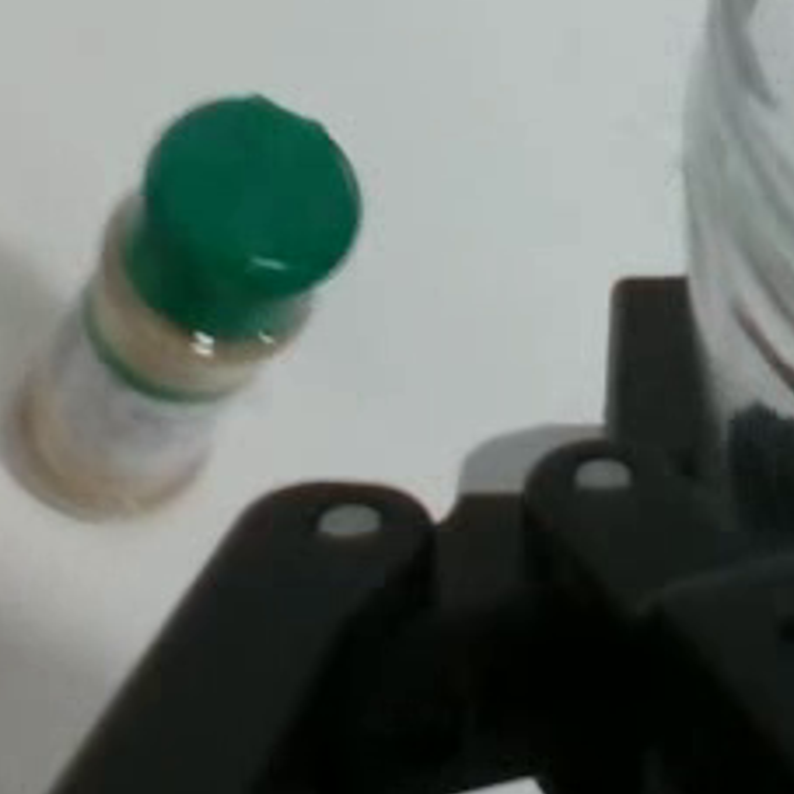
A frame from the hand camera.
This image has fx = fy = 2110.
is the jar at (239, 218) over 7.1 cm wide
Yes or no? no
